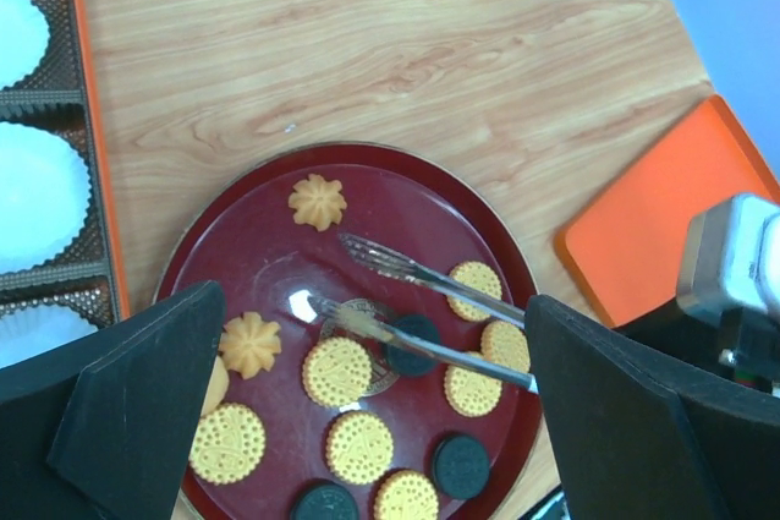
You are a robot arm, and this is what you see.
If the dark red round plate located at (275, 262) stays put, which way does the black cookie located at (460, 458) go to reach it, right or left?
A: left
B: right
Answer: A
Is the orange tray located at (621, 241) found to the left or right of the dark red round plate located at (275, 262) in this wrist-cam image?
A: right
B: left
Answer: A
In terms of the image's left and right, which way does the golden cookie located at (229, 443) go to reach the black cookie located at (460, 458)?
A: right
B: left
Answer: A
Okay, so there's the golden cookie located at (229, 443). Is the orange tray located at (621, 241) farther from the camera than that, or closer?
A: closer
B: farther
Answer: B
